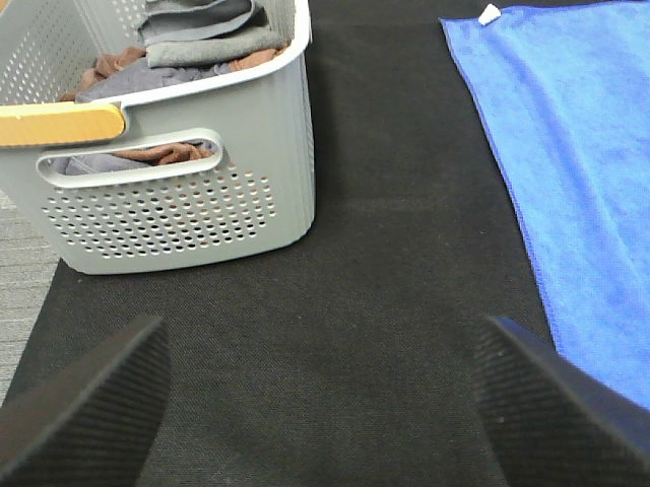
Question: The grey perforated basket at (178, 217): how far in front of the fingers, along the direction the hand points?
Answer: 26.8 cm

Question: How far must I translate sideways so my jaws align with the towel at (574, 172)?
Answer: 24.7 cm right

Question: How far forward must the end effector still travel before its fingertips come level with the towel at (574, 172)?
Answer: 36.6 cm

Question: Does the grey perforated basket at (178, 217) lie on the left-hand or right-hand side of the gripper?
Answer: left

